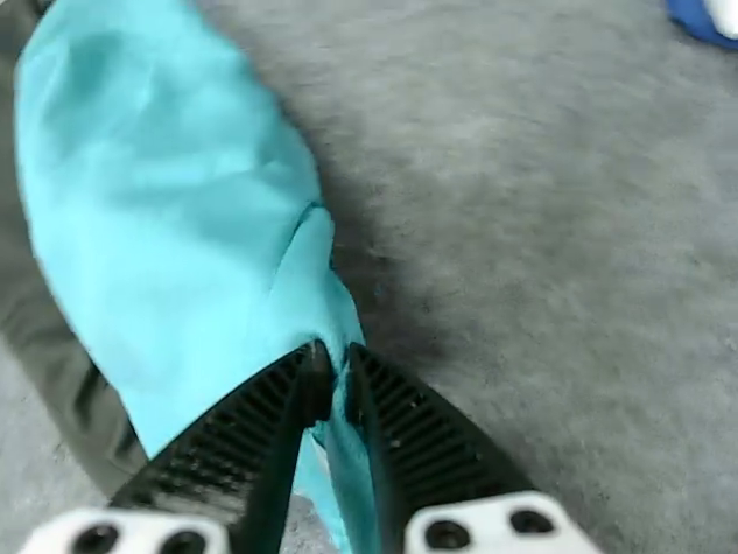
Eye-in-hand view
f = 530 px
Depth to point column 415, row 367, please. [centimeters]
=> 28.4
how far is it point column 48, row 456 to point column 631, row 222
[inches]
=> 13.6
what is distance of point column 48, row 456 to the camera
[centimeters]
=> 29.6
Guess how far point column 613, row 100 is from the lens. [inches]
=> 11.9
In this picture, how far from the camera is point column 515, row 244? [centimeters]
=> 29.1
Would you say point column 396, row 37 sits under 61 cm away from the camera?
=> Yes
